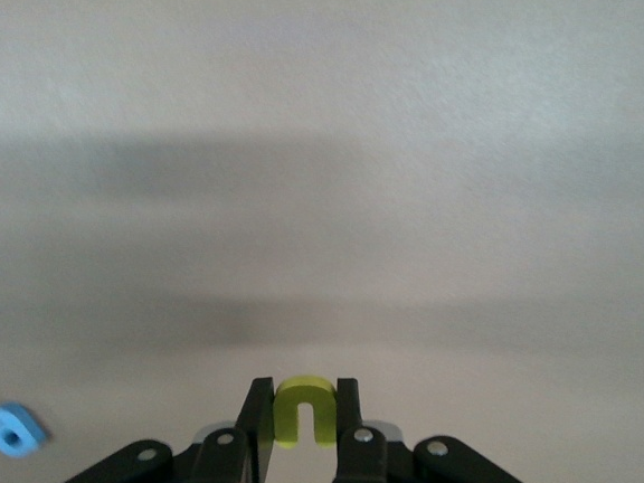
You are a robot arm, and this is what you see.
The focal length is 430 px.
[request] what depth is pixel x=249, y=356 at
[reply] Approximately 25.4 centimeters.
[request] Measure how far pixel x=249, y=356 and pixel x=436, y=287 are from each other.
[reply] Approximately 11.5 centimeters.
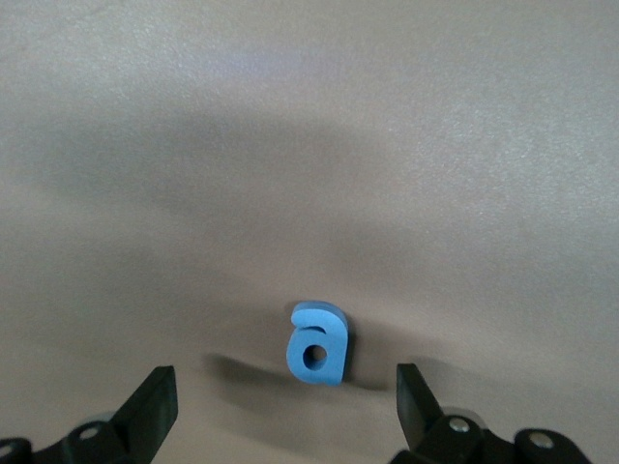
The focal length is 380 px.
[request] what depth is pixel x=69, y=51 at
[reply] Approximately 14.1 centimeters.
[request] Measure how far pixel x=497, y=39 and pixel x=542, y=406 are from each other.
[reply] Approximately 14.1 centimeters.
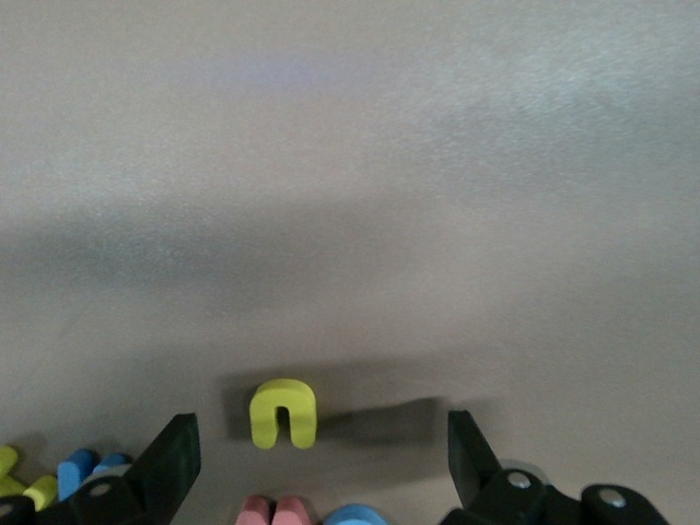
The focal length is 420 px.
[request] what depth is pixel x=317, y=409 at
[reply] Approximately 15.7 centimeters.
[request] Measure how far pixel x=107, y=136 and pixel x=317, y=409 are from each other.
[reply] Approximately 12.0 centimeters.
